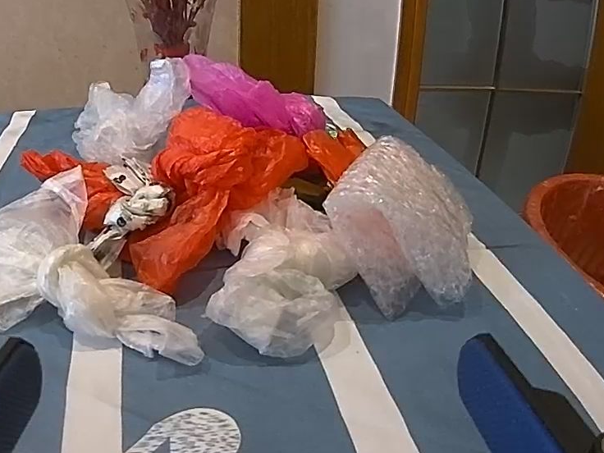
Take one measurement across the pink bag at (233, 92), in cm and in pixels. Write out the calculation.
True size ≈ 11.1 cm
Edge pixels: (187, 71), (315, 129)
Size in pixels = √((315 − 187)² + (129 − 71)²) = 141 px
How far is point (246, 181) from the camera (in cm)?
32.5
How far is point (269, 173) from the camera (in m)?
0.33
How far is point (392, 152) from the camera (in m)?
0.33
